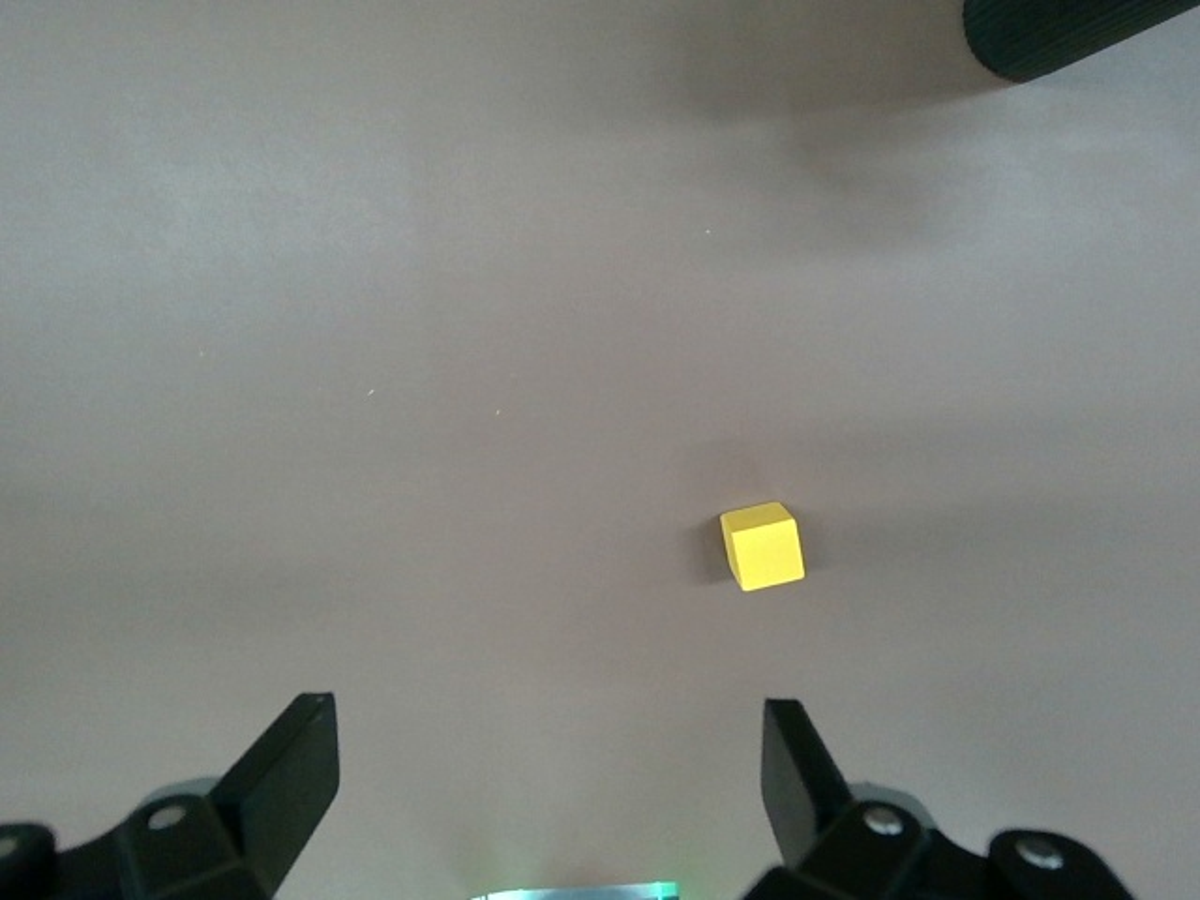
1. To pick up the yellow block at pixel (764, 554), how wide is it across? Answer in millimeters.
55 millimeters
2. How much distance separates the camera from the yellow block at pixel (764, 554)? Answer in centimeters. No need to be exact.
55 centimeters
